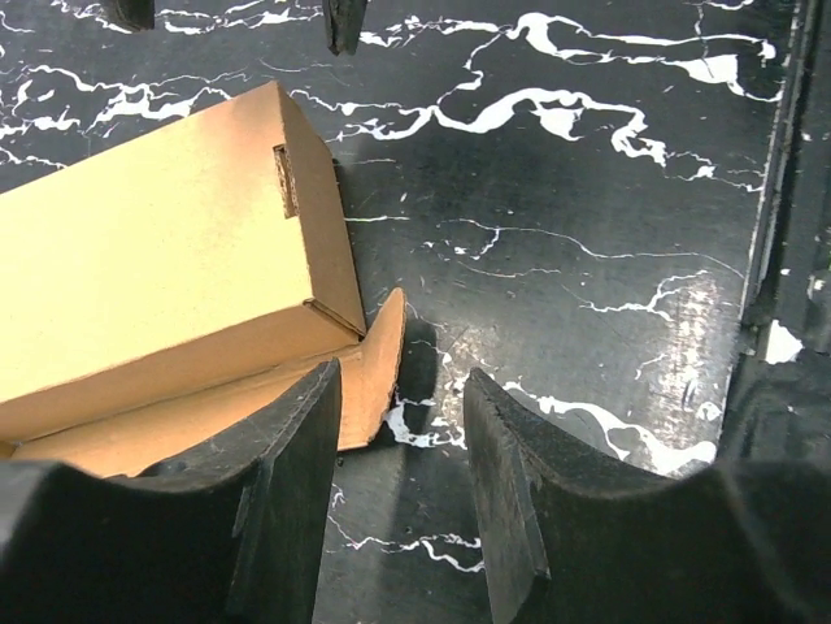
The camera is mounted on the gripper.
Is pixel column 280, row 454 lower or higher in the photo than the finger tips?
Lower.
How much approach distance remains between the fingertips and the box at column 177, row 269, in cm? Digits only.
4.4
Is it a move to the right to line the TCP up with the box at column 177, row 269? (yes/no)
No.
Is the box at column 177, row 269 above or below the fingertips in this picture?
Above.
